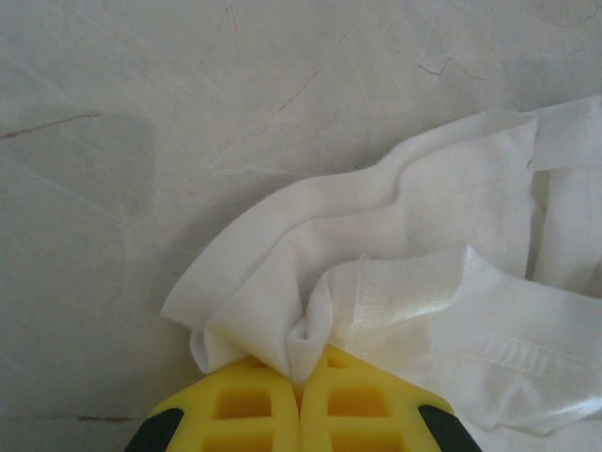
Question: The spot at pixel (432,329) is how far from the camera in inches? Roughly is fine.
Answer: 4

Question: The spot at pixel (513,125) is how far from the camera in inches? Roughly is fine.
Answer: 4

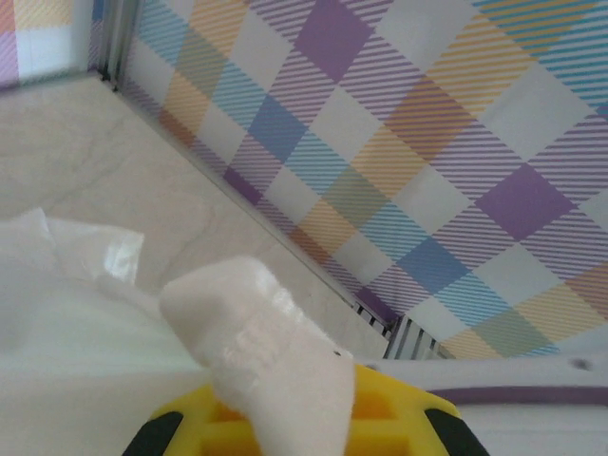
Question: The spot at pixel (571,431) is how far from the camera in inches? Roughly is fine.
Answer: 6

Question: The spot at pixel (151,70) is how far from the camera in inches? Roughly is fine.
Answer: 27

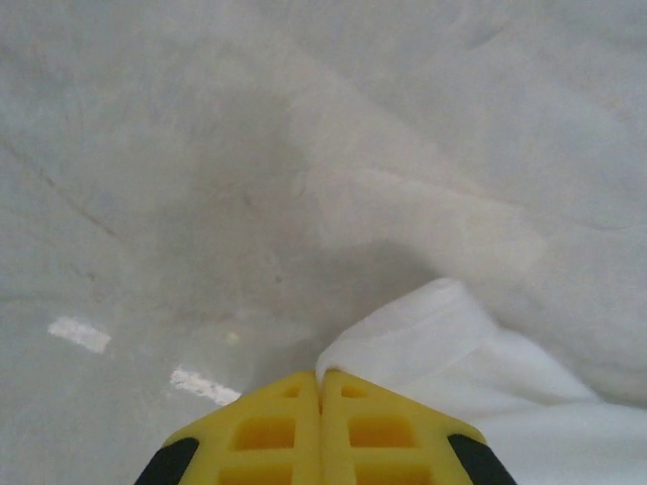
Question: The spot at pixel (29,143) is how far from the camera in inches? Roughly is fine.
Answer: 4

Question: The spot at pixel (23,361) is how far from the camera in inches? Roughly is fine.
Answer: 5

